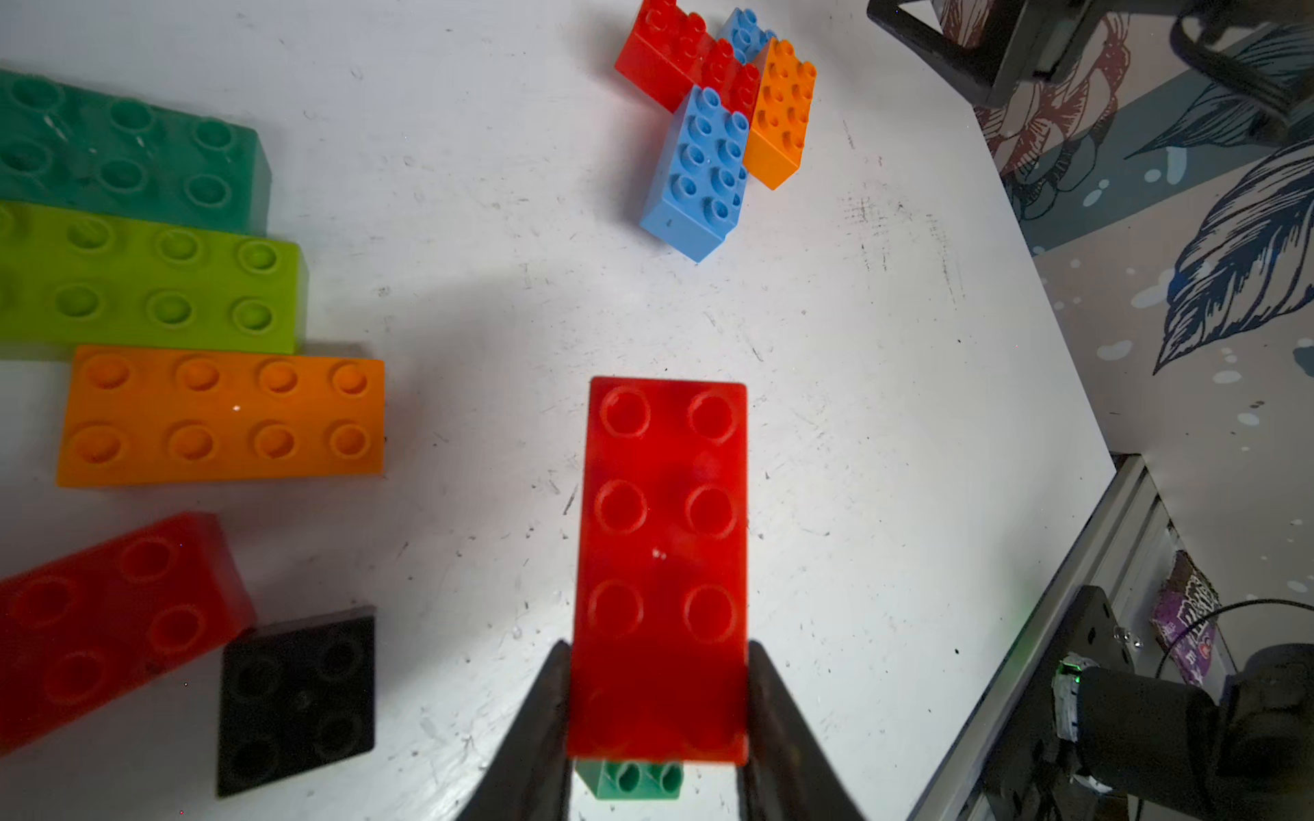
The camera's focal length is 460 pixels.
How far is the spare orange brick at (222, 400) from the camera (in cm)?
11.0
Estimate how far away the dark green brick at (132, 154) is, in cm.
12.3
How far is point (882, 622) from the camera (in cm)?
24.8
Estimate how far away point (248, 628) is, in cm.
11.9
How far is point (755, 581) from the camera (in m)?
0.21
